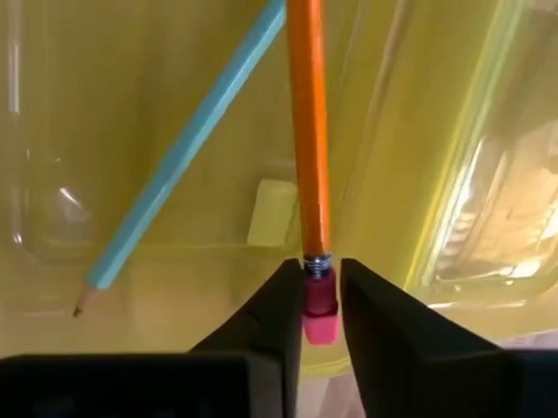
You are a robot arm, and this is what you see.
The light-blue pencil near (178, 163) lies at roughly 11.0 centimetres from the camera.
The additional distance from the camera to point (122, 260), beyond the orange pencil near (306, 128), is 2.8 centimetres.
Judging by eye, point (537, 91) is 15.4 centimetres from the camera.
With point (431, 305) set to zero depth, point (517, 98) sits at -2.7 centimetres.
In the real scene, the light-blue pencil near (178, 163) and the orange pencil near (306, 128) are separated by 4.2 centimetres, point to point.
